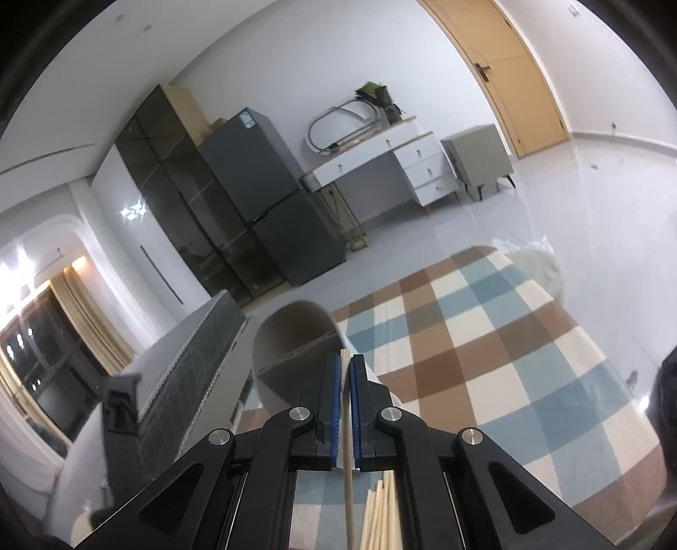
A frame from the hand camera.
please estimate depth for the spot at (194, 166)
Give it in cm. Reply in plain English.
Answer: The distance from the camera to the spot at (194, 166) is 169.4 cm.
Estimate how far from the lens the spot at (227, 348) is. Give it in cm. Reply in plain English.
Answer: Measured from the camera, the spot at (227, 348) is 106.9 cm away.
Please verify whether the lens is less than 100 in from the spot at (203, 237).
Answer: Yep.
